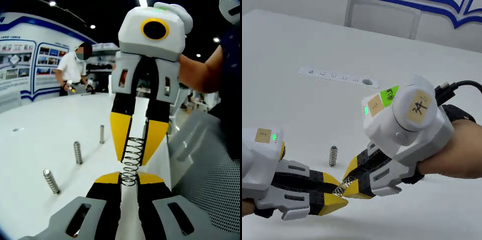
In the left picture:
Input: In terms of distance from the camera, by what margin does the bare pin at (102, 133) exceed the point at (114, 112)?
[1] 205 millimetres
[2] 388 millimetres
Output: 1
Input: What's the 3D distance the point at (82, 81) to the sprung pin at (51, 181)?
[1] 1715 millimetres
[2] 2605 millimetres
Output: 1
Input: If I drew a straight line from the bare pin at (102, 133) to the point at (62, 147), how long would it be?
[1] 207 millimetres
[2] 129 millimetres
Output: 2
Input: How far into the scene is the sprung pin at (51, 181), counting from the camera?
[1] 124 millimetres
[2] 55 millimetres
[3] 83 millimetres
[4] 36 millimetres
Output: 1
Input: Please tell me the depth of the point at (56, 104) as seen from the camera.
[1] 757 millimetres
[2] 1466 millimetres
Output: 1
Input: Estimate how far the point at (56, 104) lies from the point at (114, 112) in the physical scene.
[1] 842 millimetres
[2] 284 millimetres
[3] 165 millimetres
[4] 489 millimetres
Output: 1
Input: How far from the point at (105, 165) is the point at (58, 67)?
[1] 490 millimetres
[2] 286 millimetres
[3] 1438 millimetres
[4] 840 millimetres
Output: 3
